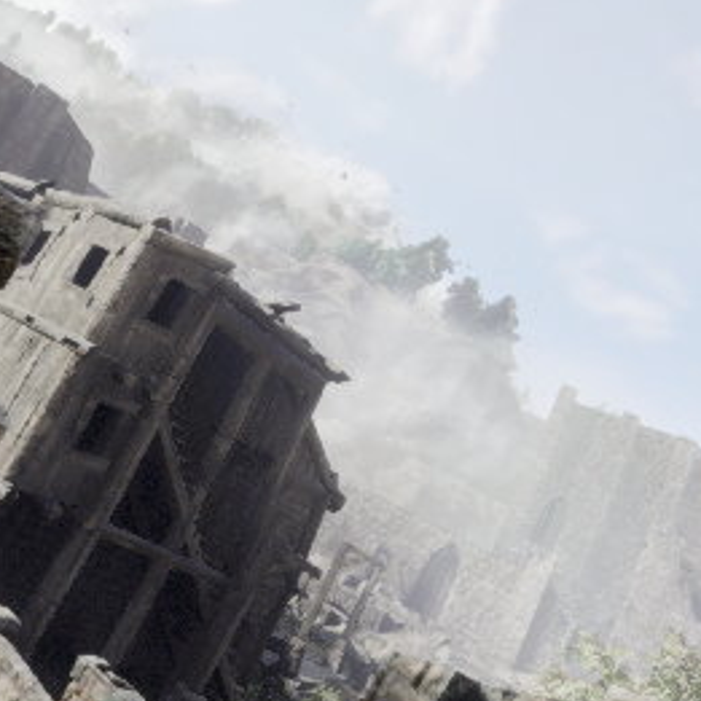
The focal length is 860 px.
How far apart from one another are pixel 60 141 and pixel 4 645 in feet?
68.7

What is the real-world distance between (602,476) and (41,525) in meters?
53.4

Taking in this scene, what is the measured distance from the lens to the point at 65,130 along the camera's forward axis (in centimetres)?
3060

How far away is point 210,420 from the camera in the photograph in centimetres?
2249

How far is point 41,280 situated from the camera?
60.3 feet

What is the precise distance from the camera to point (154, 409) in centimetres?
1814

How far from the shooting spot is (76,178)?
31.3m

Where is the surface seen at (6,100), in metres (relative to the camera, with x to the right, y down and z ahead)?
(-12.09, -8.90, 29.10)

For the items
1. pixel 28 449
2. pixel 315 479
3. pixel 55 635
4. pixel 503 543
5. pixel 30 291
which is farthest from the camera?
pixel 503 543

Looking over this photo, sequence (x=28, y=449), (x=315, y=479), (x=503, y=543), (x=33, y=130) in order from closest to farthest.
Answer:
(x=28, y=449), (x=315, y=479), (x=33, y=130), (x=503, y=543)

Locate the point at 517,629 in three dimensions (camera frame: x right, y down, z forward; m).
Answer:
(8.37, 13.59, 46.00)

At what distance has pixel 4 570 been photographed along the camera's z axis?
19040mm

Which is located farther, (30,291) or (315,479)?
(315,479)

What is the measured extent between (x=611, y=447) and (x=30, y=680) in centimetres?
5800

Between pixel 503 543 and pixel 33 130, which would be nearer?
pixel 33 130

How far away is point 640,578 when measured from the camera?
55040mm

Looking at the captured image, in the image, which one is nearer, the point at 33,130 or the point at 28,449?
the point at 28,449

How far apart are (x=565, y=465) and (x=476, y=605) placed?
75.6 feet

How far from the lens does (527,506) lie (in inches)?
2635

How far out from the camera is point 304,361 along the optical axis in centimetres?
2261

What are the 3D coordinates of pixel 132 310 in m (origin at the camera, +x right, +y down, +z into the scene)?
(-4.39, -0.93, 17.34)

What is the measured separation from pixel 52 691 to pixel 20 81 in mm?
20270

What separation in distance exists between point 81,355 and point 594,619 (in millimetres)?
51768
